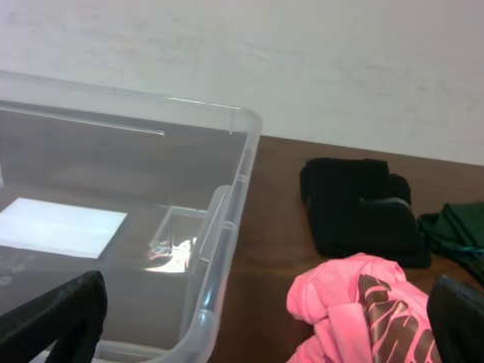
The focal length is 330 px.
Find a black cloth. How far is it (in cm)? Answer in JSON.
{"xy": [355, 196], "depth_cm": 40.1}
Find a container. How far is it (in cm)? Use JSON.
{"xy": [98, 171], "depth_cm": 37.2}
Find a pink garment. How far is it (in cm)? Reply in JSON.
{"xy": [324, 304], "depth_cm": 25.4}
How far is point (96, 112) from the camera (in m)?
0.340
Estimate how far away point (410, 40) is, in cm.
52.6
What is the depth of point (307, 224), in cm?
40.4
